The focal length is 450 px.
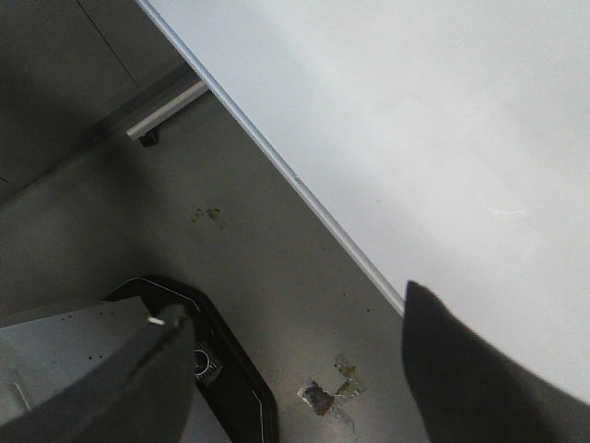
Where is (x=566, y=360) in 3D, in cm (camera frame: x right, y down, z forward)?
(20.3, 11.1, 34.0)

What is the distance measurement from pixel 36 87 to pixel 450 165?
3.107 ft

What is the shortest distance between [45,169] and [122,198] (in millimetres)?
222

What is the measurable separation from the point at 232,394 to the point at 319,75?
72.7cm

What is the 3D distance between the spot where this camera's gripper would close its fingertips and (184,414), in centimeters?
3.3

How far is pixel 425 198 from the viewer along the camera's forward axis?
380mm

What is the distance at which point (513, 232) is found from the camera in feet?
1.092

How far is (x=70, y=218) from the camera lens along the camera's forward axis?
48.15 inches

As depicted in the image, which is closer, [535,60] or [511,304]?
[535,60]

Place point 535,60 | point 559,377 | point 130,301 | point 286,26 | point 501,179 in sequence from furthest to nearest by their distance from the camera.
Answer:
point 130,301
point 286,26
point 559,377
point 501,179
point 535,60

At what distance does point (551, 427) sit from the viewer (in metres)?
0.061

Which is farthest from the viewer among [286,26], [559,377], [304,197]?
[304,197]

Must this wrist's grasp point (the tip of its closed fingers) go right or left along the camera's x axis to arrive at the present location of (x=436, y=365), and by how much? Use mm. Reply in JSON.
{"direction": "right", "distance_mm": 26}

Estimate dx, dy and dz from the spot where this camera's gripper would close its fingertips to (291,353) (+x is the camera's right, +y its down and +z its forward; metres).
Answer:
(-0.004, 0.300, 0.948)

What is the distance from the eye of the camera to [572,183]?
0.291 metres

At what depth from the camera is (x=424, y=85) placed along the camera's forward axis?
0.342m

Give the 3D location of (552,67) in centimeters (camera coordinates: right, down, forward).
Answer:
(15.7, -8.6, 27.7)

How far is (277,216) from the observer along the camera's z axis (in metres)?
1.172

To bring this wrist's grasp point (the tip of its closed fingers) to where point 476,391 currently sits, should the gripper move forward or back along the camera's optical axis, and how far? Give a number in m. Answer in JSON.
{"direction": "back", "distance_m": 0.041}

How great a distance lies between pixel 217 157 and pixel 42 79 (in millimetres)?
439

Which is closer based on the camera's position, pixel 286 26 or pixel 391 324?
pixel 286 26

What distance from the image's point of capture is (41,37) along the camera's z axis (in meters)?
0.879

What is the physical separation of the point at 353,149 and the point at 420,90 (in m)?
0.090

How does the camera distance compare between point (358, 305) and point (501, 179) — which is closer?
point (501, 179)

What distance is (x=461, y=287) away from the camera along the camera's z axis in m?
0.387

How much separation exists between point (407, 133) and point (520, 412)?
32.2 centimetres

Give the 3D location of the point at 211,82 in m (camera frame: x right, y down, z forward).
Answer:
(-0.096, -0.153, 0.542)
